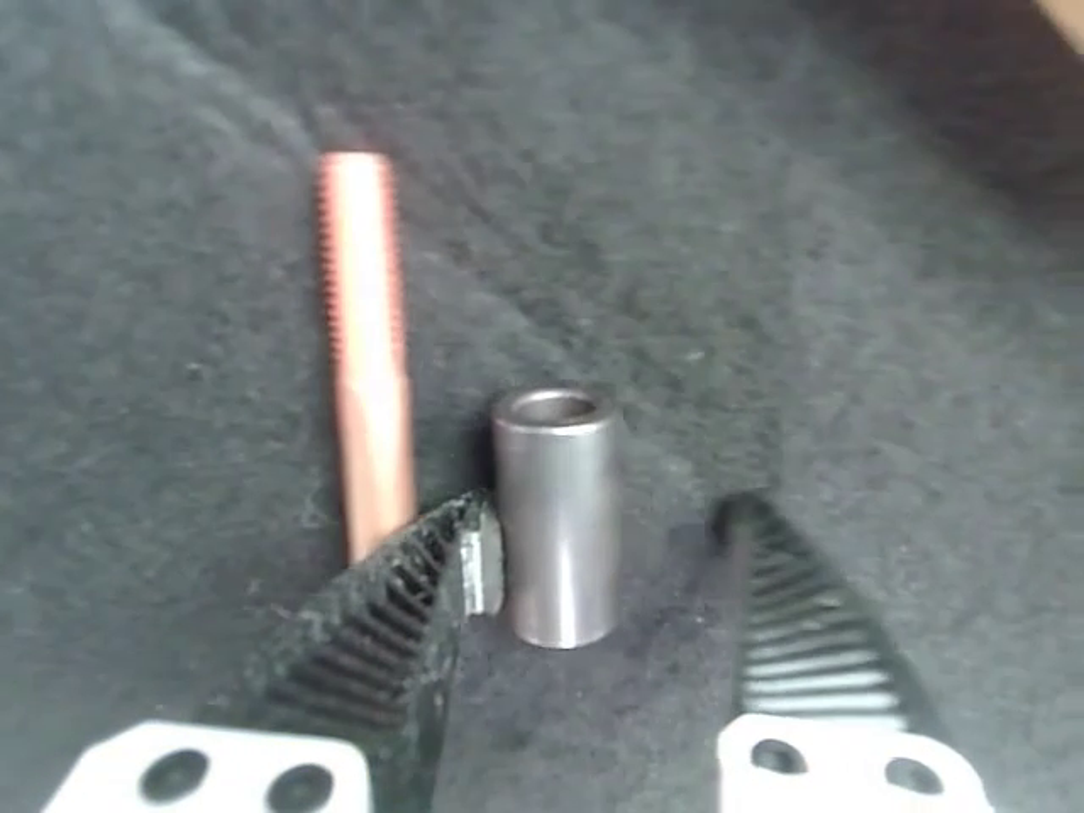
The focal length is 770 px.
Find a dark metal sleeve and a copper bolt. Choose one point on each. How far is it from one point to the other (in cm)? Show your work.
Dark metal sleeve: pixel (558, 514), depth ≈ 11.3 cm
Copper bolt: pixel (368, 437), depth ≈ 12.1 cm
Offset across the image ≈ 3.2 cm
Depth offset = 12.1 - 11.3 = 0.8 cm
Straight-line distance = √(offset across the image² + depth offset²) = √(3.2² + 0.8²) = 3.3 cm
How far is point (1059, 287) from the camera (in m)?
0.120
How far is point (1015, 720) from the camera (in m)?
0.140
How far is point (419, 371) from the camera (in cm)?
12.3
